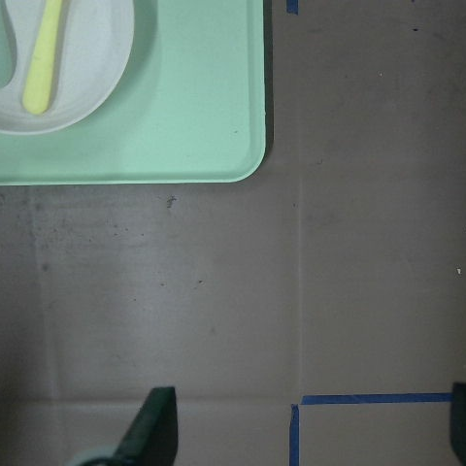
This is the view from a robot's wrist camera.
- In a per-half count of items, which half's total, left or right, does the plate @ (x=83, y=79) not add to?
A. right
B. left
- A
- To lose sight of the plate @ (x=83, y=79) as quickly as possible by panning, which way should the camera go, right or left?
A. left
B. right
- B
